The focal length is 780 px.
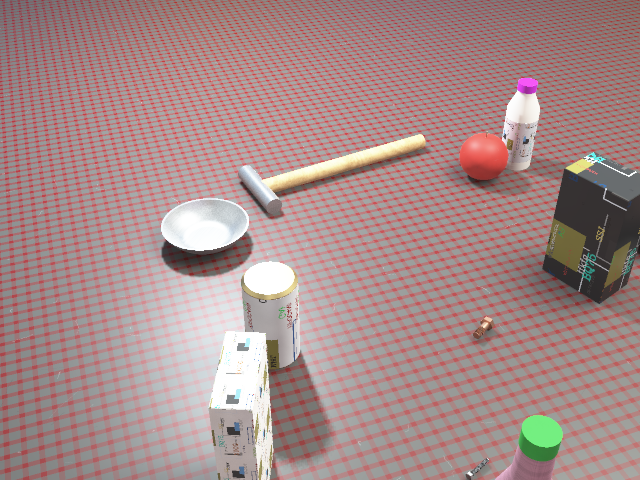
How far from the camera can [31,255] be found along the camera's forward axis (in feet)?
3.68

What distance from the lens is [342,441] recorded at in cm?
85.9

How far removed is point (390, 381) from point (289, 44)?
39.12 inches

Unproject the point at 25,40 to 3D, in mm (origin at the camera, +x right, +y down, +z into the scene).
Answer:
(-657, -445, 1731)

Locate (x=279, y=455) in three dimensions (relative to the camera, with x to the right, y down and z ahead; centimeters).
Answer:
(-4.4, 23.5, 84.5)

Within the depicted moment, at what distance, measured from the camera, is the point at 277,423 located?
2.885 ft

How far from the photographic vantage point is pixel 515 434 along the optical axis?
0.87 metres

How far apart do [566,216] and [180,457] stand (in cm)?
57.3

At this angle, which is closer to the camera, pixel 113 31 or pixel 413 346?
pixel 413 346

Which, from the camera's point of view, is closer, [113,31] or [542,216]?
[542,216]

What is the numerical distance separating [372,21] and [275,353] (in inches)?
43.61

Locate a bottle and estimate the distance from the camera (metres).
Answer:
[521, 124], 1.244 metres

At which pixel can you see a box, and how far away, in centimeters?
(595, 227), 98.7 centimeters

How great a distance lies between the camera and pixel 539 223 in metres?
1.18

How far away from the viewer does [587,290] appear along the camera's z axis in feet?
3.41

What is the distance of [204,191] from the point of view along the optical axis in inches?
49.27

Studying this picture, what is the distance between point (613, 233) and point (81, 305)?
69.6 cm

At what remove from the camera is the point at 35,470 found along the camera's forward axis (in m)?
0.83

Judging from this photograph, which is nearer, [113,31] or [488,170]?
[488,170]
